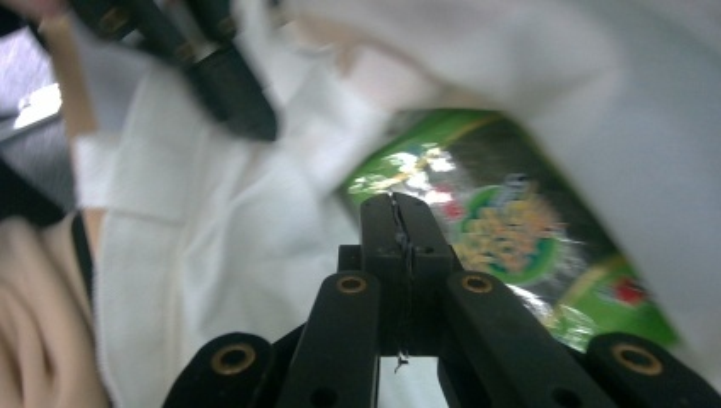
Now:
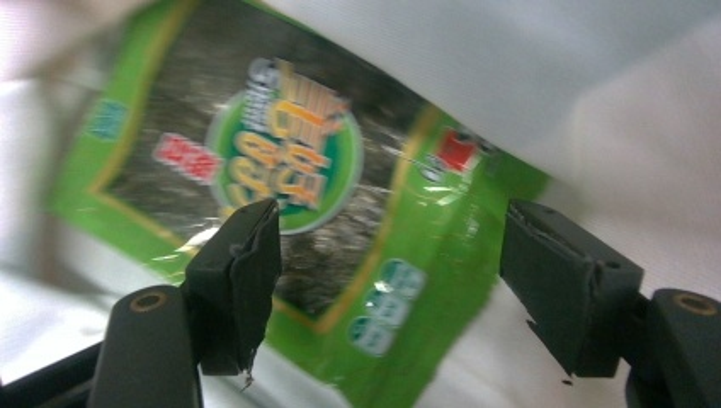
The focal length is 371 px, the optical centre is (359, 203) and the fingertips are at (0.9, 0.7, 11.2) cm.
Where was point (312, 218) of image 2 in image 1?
[509, 280]
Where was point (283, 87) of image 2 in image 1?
[525, 195]
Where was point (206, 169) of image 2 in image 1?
[452, 215]
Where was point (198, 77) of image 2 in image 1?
[473, 162]
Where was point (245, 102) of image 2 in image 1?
[496, 192]
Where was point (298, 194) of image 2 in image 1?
[507, 260]
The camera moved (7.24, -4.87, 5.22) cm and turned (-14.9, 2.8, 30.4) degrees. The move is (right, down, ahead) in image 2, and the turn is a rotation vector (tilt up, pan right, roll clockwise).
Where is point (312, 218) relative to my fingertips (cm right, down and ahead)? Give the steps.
In image 1: (509, 280)
Lens distortion: small
Without the rotation = (509, 280) rotated by (14.9, -2.8, -30.4) degrees = (483, 106)
Parallax in x = 483 - 312 = 171 px
Pixels from centre = 483 - 359 = 124 px
Depth = (focal length · move right - pixels from centre · move ahead) / parallax = (371 · 7.24 - 124 · 5.22) / 171 = (2686.04 - 647.28) / 171 = 2038.76 / 171 = 11.9 cm
Right of the camera = (x - centre x) · depth / focal length = (312 - 359) · 11.9 / 371 = -1.5 cm
Down from the camera = (y - centre y) · depth / focal length = (218 - 203) · 11.9 / 371 = 0.5 cm
From the fingertips = (right, down, depth) - fingertips = (-1.5, 0.5, 11.9) - (0.9, 0.7, 11.2) = (-2.4, -0.2, 0.7) cm
If I closed now, would that point be between the fingertips? maybe
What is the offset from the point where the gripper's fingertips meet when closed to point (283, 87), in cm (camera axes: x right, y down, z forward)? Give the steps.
In image 1: (525, 195)
Lens distortion: small
Without the rotation = (525, 195) rotated by (14.9, -2.8, -30.4) degrees = (461, 17)
Parallax in x = 461 - 283 = 178 px
Pixels from centre = 461 - 359 = 102 px
Depth = (focal length · move right - pixels from centre · move ahead) / parallax = (371 · 7.24 - 102 · 5.22) / 178 = (2686.04 - 532.44) / 178 = 2153.6 / 178 = 12.1 cm
Right of the camera = (x - centre x) · depth / focal length = (283 - 359) · 12.1 / 371 = -2.5 cm
Down from the camera = (y - centre y) · depth / focal length = (87 - 203) · 12.1 / 371 = -3.8 cm
From the fingertips = (right, down, depth) - fingertips = (-2.5, -3.8, 12.1) - (0.9, 0.7, 11.2) = (-3.4, -4.5, 0.9) cm
If I closed now, would that point be between the fingertips? no
